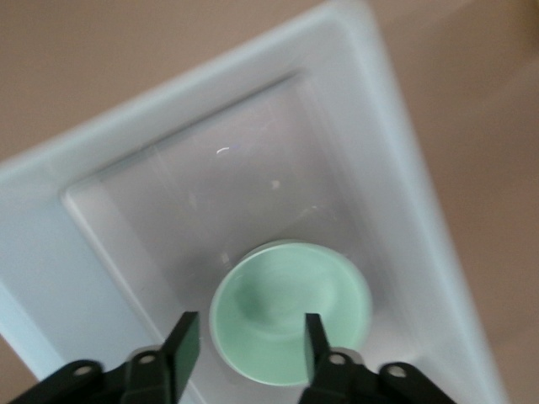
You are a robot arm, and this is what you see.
To reach the bowl at (x=290, y=307), the hand has to go right.
Along where the gripper points, the separation between its tips and the bowl at (x=290, y=307) is 12.9 centimeters.
